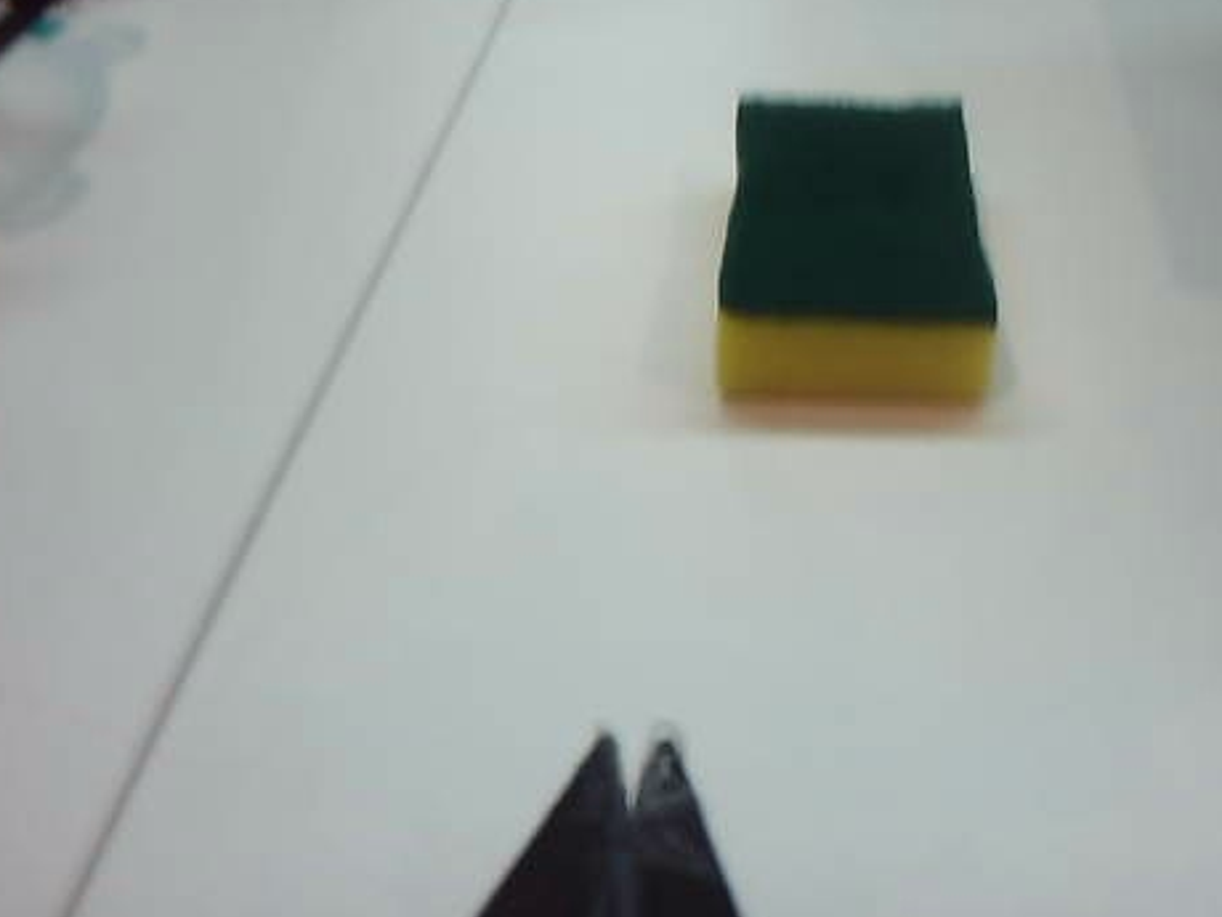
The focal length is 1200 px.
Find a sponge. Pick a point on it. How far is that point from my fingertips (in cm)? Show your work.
Where the fingertips would meet: pixel (632, 787), depth ≈ 9.5 cm
Sponge: pixel (854, 293), depth ≈ 30.1 cm
Forward = object depth − fingertip depth = 30.1 − 9.5 = 20.6 cm
Right of the fingertips ≈ 3.5 cm
Down from the fingertips ≈ -4.0 cm
Distance = √(forward² + right² + down²) = √(20.6² + 3.5² + (-4.0)²) = 21.3 cm
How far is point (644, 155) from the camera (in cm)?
40.6
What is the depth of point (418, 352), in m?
0.331
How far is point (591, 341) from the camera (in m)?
0.332
